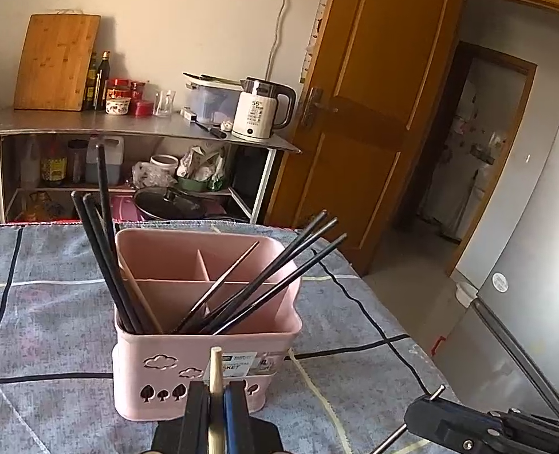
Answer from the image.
Query: How much distance separates the camera from the bamboo cutting board at [56, 62]?
A. 0.669 m
B. 3.310 m
C. 1.943 m
D. 1.140 m
Result: D. 1.140 m
Query: Give me the depth of the wooden door at [371, 89].
A. 1.535 m
B. 0.710 m
Result: A. 1.535 m
Query: Let me check the distance from the wooden door at [371, 89] to the bamboo cutting board at [56, 62].
A. 0.323 m
B. 0.523 m
C. 1.370 m
D. 0.847 m
Result: C. 1.370 m
Query: Of the two, the surface at [248, 393] and the surface at [205, 103], which one is farther back?
A. the surface at [248, 393]
B. the surface at [205, 103]
Result: B. the surface at [205, 103]
Query: Looking at this photo, what's the depth of the white kettle at [262, 107]?
A. 1.947 m
B. 3.014 m
C. 4.664 m
D. 1.258 m
Result: D. 1.258 m
Query: Distance of the surface at [306, 38] from the lens?
A. 1.015 m
B. 1.658 m
C. 0.381 m
D. 0.622 m
Result: B. 1.658 m
Query: If I'm looking through this camera, how far away is the surface at [85, 314]?
A. 0.486 m
B. 0.346 m
C. 0.681 m
Result: B. 0.346 m
